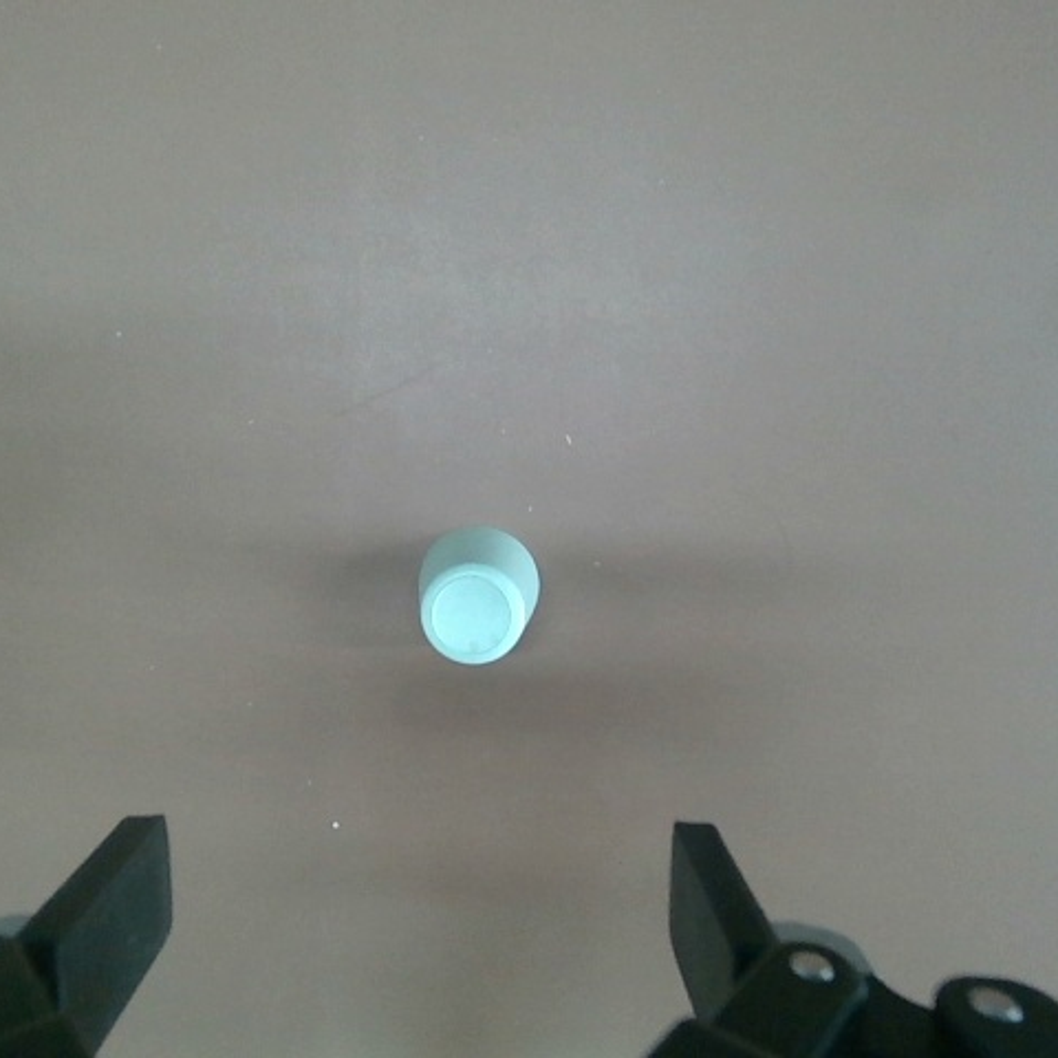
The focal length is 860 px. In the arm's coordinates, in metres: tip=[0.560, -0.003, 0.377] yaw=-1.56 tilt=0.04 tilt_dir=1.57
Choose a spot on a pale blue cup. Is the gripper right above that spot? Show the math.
Pale blue cup: pixel (477, 585)
Where the gripper would land: (485, 579)
Error right in the image ~ -0.004 m
Error up in the image ~ -0.003 m
Image right, in the arm's axes = (cos(yaw), sin(yaw)) = (cos(-1.56), sin(-1.56)) = (0.011, -1.000)
Image up, in the arm's axes = (-sin(yaw), cos(yaw)) = (1.000, 0.011)
Move = error right * image right + error up * image up = -0.004 * (0.011, -1.000) + (-0.003) * (1.000, 0.011) = (-0.003, 0.004) m
Goal = tip + move = (0.560, -0.003) + (-0.003, 0.004) = (0.557, 0.001) m
Distance to move = sqrt((-0.003)**2 + 0.004**2) = 0.005 m
Lined up (within 0.02 m)? 0.005 < 0.02, so yes
